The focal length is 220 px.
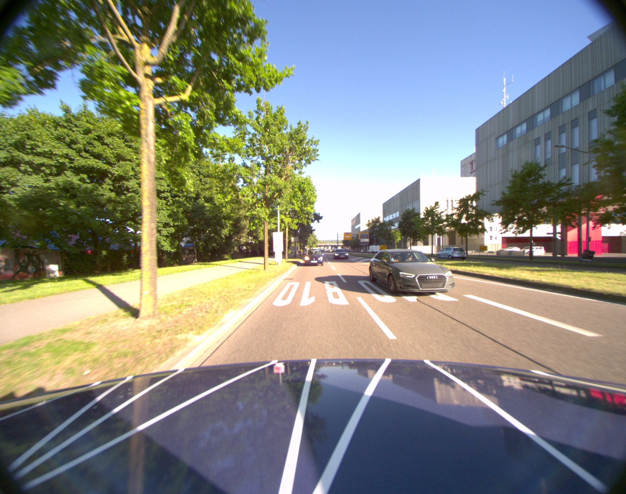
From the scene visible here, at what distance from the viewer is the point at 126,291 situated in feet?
25.9

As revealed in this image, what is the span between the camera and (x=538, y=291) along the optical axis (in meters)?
7.25

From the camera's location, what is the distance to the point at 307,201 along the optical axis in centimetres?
2124

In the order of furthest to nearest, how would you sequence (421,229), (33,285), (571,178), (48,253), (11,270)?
(421,229) → (571,178) → (48,253) → (11,270) → (33,285)

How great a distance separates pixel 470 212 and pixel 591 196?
18555 mm

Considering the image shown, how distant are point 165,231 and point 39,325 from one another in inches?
506

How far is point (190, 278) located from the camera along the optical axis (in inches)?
438

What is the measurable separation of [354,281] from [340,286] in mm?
1292

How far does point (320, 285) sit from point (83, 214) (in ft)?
42.0

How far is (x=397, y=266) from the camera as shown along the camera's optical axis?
804cm

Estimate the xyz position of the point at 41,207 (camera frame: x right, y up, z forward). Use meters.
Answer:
(-13.43, 2.05, 10.82)

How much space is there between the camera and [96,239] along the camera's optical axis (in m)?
14.4

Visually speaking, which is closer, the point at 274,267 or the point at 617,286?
the point at 617,286

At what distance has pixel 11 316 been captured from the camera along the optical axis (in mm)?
4985

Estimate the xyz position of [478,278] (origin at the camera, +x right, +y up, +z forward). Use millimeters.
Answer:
(7399, -1310, 9879)

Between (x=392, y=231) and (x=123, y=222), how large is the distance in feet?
198

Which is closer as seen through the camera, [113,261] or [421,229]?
[113,261]

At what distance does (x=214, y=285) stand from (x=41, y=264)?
1274 centimetres

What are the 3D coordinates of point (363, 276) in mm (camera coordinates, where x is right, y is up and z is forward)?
(2773, -1486, 12334)

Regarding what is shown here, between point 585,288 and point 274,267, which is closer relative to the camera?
point 585,288

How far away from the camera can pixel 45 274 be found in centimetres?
1313

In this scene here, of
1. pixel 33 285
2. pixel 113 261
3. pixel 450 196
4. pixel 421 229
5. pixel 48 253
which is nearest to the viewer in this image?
pixel 33 285

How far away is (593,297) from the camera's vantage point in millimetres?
5789
